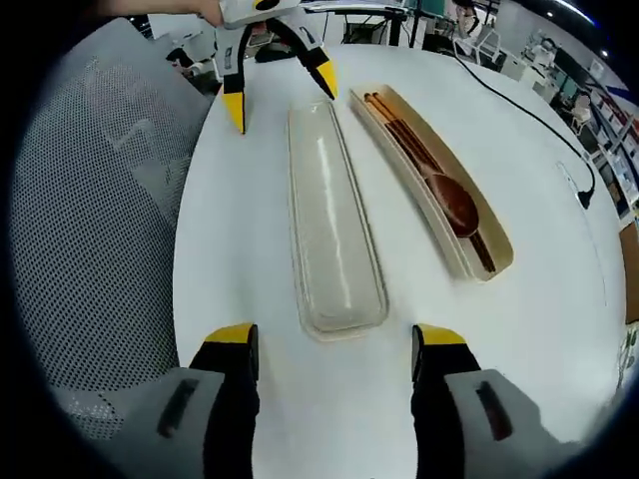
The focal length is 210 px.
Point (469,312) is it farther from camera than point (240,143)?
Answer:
no
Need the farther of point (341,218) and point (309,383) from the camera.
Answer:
My answer is point (341,218).
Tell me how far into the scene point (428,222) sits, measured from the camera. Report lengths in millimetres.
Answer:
It's roughly 147 mm from the lens.
